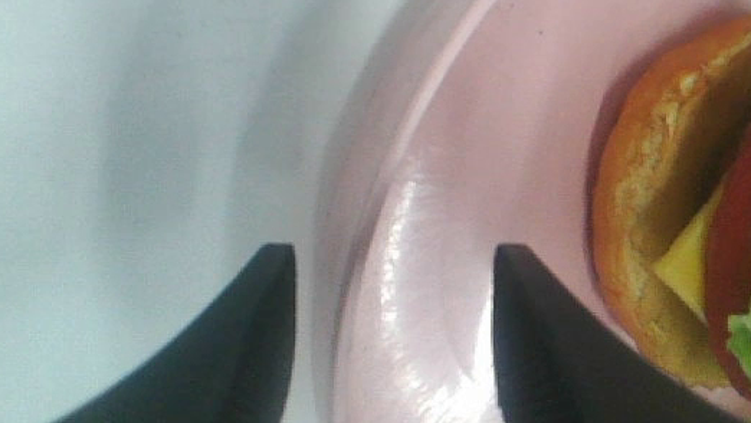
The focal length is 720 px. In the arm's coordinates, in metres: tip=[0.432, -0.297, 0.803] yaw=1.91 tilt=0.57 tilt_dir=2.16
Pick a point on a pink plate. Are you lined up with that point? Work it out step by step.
Pink plate: at (512, 78)
Going straight down, the gripper lands at: (303, 224)
Offset right in the image ≈ 0.052 m
Offset up in the image ≈ 0.027 m
Image right, in the arm's axes = (cos(yaw), sin(yaw)) = (cos(1.91), sin(1.91)) = (-0.333, 0.943)
Image up, in the arm's axes = (-sin(yaw), cos(yaw)) = (-0.943, -0.333)
Move = offset right * image right + offset up * image up = 0.052 * (-0.333, 0.943) + 0.027 * (-0.943, -0.333) = (-0.043, 0.040) m
New position = tip + move = (0.432, -0.297) + (-0.043, 0.040) = (0.389, -0.257) m
Distance to move = sqrt((-0.043)^2 + 0.040^2) = 0.059 m
Lined up (within 0.02 m)? 0.059 >= 0.02, so no
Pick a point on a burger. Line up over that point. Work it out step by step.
Burger: at (743, 266)
Going straight down, the gripper lands at: (303, 224)
Offset right in the image ≈ 0.076 m
Offset up in the image ≈ -0.008 m
Image right, in the arm's axes = (cos(yaw), sin(yaw)) = (cos(1.91), sin(1.91)) = (-0.333, 0.943)
Image up, in the arm's axes = (-sin(yaw), cos(yaw)) = (-0.943, -0.333)
Move = offset right * image right + offset up * image up = 0.076 * (-0.333, 0.943) + (-0.008) * (-0.943, -0.333) = (-0.018, 0.074) m
New position = tip + move = (0.432, -0.297) + (-0.018, 0.074) = (0.414, -0.223) m
Distance to move = sqrt((-0.018)^2 + 0.074^2) = 0.076 m
Lined up before the move (within 0.02 m)? 0.076 >= 0.02, so no
